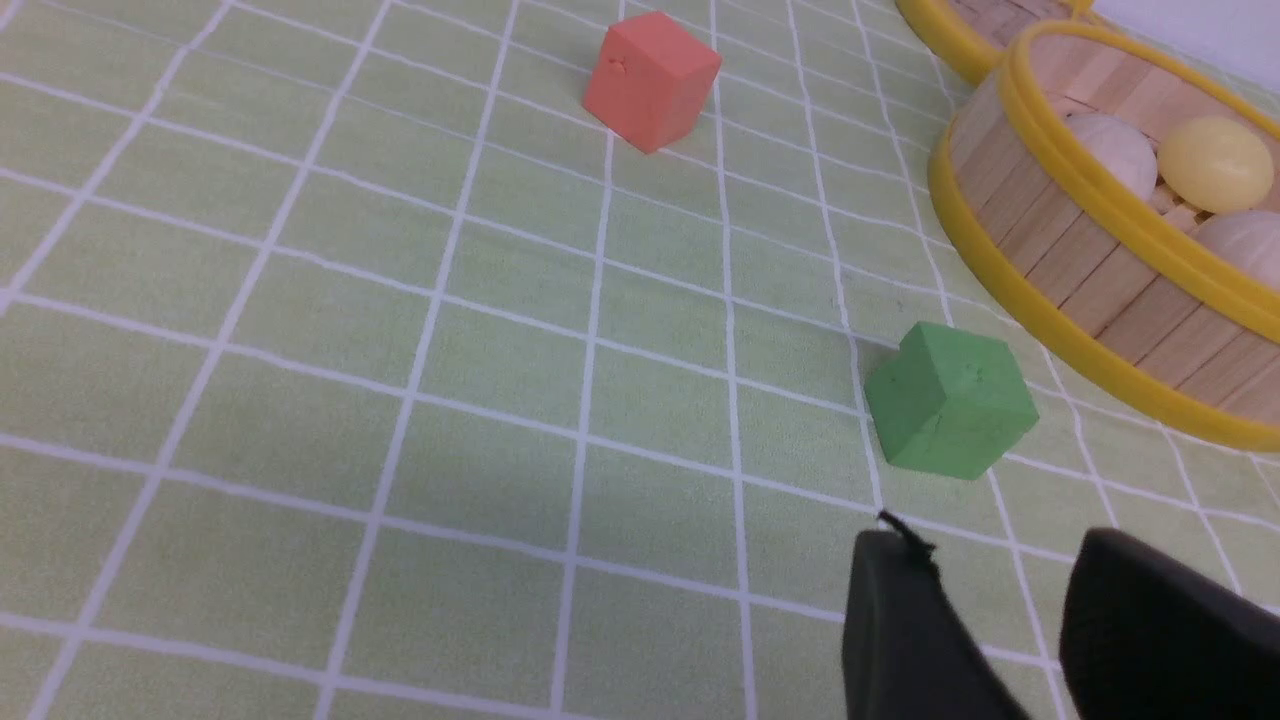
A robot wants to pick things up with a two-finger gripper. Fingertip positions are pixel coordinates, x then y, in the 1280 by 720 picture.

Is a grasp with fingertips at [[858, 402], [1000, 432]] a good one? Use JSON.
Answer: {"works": true}

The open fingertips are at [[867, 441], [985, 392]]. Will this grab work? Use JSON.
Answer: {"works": true}

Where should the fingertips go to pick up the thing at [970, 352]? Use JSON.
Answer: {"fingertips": [[880, 325], [989, 525]]}

